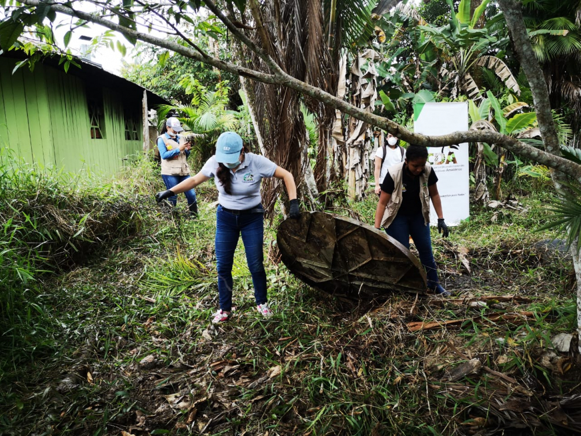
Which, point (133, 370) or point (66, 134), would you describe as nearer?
point (133, 370)

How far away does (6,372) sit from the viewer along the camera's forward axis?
2.82 m

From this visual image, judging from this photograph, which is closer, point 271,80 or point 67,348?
point 271,80

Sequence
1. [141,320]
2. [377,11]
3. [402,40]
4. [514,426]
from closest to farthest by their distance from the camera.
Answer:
[514,426] < [141,320] < [377,11] < [402,40]

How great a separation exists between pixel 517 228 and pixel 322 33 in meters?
4.08

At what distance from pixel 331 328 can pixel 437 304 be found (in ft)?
3.03

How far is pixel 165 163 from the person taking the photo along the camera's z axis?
20.8 ft

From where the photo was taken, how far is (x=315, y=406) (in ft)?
8.07

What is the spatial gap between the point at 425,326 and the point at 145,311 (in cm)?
273

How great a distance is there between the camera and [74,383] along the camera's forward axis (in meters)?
2.84

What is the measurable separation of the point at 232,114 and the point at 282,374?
9356 millimetres

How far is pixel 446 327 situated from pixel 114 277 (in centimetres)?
377

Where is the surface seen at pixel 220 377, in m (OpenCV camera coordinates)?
(-0.55, 1.23, 2.92)

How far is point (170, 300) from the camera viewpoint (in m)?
4.09

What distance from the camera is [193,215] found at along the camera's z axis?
651 cm

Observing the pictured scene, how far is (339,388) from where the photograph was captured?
101 inches

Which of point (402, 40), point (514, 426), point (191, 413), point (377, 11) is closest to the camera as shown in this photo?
point (514, 426)

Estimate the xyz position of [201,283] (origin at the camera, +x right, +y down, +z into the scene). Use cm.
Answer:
(-104, 76, 440)

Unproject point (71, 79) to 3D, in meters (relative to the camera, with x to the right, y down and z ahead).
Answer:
(-4.62, -2.91, 7.94)

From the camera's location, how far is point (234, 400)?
2.63 m

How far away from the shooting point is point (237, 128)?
10.4 m

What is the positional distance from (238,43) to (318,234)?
2198 mm

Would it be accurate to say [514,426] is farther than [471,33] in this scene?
No
